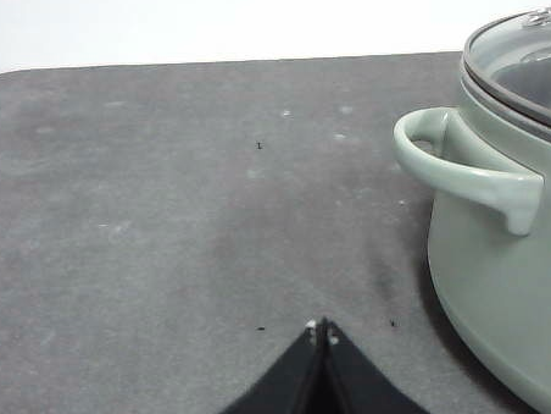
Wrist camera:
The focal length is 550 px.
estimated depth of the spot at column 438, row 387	26.2cm.
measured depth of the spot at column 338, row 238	37.7cm.
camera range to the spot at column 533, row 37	29.1cm.
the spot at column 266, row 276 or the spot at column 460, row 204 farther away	The spot at column 266, row 276.
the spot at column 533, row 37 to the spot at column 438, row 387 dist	19.0cm.
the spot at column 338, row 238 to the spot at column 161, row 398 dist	16.2cm.
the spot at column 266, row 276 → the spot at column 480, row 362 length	13.7cm.
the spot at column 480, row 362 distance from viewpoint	27.3cm.
